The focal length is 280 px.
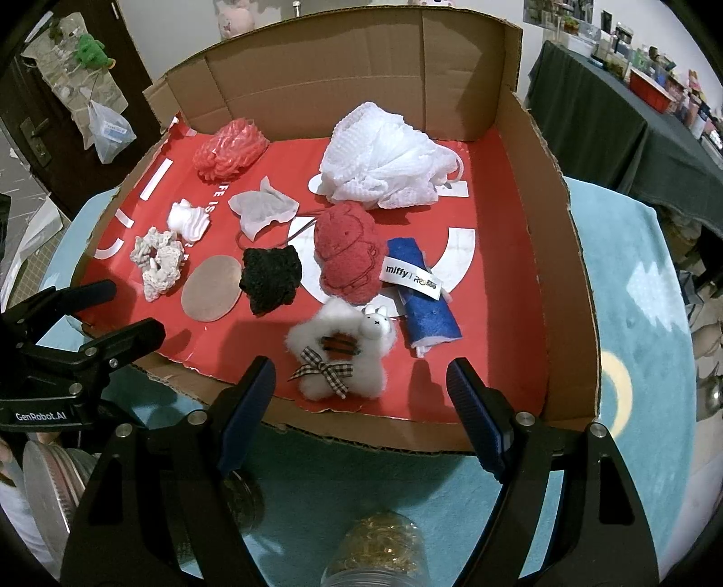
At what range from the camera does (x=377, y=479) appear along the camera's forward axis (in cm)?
12.5

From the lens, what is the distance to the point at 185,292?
0.600 ft

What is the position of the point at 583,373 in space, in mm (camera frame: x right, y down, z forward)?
(85, 33, 77)

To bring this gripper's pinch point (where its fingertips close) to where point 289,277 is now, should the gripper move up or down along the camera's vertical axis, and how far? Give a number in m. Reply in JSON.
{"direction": "up", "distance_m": 0.043}

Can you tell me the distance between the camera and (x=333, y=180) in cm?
17.6

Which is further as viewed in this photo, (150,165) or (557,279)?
(150,165)

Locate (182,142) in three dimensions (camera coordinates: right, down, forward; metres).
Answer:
(-0.214, -0.176, 0.253)

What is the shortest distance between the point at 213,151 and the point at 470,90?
247 mm

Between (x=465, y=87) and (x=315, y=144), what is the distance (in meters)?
0.161

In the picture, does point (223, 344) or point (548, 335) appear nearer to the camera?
point (548, 335)

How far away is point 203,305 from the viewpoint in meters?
0.176

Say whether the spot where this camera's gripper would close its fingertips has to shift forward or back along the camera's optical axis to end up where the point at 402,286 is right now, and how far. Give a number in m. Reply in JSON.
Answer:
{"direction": "forward", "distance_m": 0.026}

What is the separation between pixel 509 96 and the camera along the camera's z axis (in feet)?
0.519

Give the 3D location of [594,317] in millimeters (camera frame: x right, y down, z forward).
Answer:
(88, 11, 77)

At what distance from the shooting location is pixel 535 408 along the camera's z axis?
109 mm

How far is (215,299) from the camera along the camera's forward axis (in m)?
0.177

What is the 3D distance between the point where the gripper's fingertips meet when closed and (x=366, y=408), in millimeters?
29

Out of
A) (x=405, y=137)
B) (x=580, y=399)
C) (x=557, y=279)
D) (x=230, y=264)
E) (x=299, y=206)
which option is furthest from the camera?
(x=299, y=206)

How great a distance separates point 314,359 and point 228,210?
173mm

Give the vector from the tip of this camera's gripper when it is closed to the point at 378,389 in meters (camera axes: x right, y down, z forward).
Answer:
(0.009, 0.016, 0.008)

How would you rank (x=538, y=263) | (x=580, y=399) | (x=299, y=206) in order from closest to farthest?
(x=580, y=399) < (x=538, y=263) < (x=299, y=206)

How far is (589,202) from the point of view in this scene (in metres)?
0.195

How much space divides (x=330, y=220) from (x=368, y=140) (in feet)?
0.188

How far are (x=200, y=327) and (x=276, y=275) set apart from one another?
78 millimetres

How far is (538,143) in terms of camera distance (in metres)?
0.124

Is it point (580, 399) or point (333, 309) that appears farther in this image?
point (333, 309)

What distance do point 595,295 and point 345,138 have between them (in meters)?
0.215
